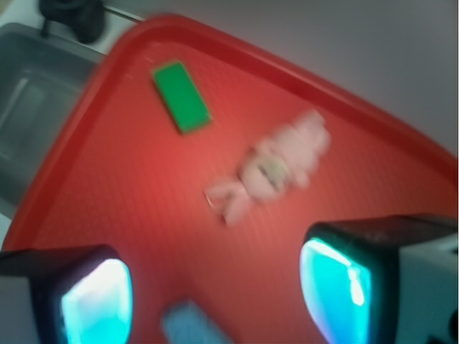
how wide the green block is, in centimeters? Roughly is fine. 3
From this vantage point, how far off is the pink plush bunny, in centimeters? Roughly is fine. 18
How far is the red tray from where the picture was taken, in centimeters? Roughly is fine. 20
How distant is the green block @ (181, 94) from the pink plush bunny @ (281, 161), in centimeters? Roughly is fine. 10
